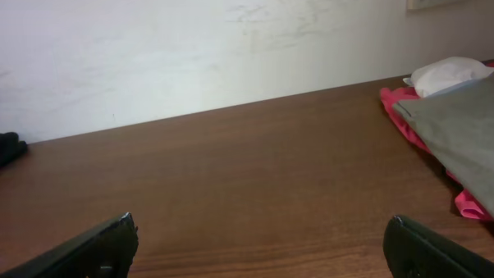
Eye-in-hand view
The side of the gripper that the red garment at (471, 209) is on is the right.
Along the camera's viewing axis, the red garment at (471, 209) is 269 millimeters out.
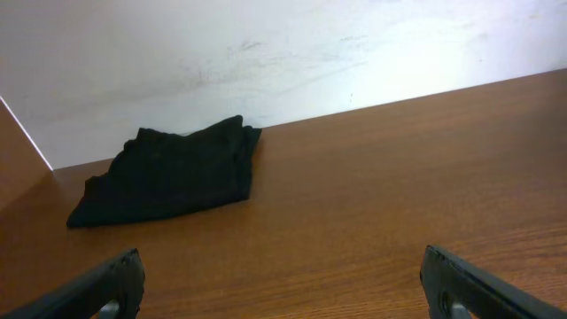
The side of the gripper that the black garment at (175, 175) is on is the left.
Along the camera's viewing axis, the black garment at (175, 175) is 483 millimeters out.
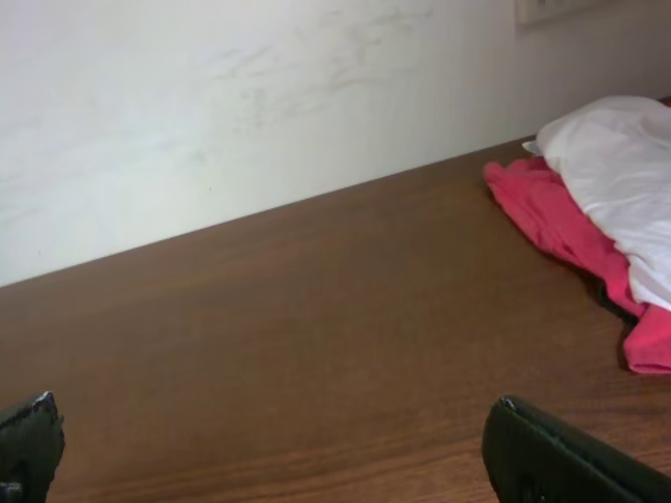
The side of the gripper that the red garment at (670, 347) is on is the right.
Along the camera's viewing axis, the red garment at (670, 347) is 268 millimeters out.
